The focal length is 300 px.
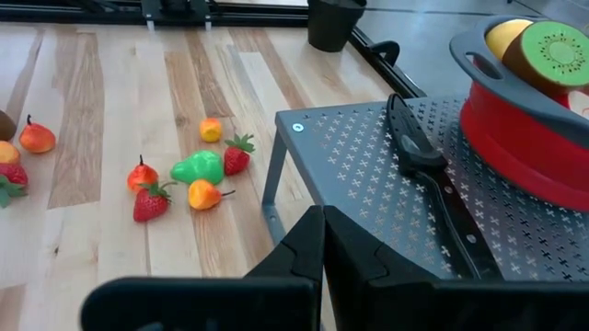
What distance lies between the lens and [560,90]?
18.1cm

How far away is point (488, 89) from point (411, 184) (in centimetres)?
8.0

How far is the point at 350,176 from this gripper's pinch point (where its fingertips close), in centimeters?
11.2

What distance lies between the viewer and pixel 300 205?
35.8 centimetres

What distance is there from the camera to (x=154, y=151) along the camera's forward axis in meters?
0.372

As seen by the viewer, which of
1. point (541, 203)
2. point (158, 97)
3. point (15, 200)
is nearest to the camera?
point (541, 203)

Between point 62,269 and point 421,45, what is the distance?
332.9 cm

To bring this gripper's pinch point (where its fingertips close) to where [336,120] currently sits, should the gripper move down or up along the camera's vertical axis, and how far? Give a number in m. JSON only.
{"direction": "up", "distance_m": 0.058}

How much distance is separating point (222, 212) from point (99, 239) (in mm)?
119

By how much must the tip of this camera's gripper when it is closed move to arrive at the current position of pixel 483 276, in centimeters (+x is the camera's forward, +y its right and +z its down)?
(5.7, 9.5, 4.3)

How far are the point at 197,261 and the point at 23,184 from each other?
0.631 feet

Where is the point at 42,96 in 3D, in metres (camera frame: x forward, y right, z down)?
(0.400, -0.340, -0.096)

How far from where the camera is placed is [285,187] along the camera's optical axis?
0.373m

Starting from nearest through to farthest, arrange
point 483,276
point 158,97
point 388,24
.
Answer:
point 483,276
point 158,97
point 388,24

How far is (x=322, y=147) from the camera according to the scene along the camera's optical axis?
0.760ft

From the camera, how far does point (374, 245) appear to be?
72 millimetres

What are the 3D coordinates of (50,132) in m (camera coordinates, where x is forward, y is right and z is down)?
(0.339, -0.280, -0.039)

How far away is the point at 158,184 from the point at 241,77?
253 mm

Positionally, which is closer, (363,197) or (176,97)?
(363,197)

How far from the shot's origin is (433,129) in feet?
0.906

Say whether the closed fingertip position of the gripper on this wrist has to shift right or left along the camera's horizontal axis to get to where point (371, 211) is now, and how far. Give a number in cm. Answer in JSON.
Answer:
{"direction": "right", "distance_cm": 4.0}

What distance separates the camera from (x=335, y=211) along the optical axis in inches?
3.82

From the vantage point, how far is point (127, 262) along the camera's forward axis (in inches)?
10.98

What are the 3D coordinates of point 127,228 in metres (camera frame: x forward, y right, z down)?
(0.300, -0.169, 0.062)

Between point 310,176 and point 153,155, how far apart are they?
0.244 m

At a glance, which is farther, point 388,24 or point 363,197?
point 388,24

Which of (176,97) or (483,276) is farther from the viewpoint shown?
(176,97)
